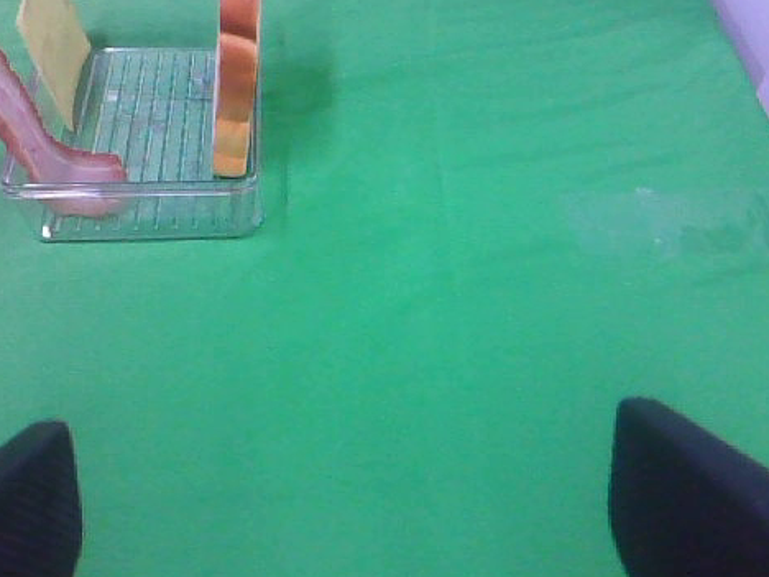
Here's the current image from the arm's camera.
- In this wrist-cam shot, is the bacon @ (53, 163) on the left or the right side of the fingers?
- Left
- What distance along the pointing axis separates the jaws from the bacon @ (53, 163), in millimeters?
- About 341 mm
